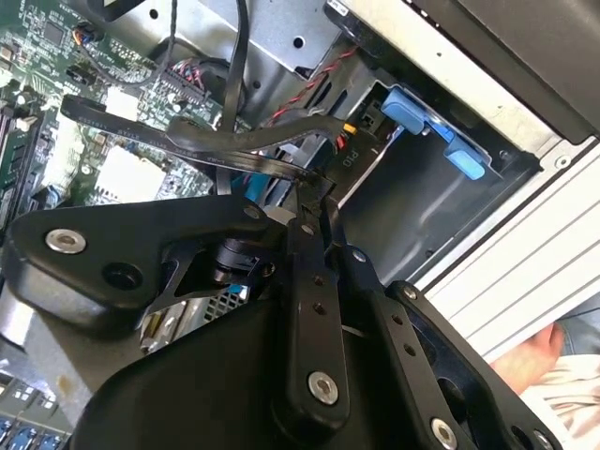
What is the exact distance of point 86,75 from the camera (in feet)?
0.850

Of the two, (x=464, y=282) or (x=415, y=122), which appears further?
(x=464, y=282)

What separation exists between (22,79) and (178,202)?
257mm

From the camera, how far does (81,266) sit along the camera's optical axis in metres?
0.065

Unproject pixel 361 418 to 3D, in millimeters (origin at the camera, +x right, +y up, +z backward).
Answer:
(12, -36, -69)

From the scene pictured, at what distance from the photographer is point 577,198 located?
0.325 metres

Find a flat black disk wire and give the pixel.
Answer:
(188, 142)

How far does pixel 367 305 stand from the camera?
3.74 inches

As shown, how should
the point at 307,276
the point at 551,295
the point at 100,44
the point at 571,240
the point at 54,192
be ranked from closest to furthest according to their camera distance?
the point at 307,276 → the point at 100,44 → the point at 54,192 → the point at 571,240 → the point at 551,295

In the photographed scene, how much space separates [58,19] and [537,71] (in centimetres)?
28.2

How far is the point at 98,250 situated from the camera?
0.231ft

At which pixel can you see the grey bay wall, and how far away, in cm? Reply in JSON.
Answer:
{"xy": [430, 196], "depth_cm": 19.6}

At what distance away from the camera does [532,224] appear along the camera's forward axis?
342 mm

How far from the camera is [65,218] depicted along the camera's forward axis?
0.073m

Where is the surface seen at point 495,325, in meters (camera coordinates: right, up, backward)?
(0.219, -0.113, -0.412)

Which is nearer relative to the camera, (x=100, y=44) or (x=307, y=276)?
(x=307, y=276)

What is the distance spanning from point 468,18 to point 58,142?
0.983 ft

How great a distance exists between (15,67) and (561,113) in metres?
0.328

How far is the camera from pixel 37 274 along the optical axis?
0.062 metres
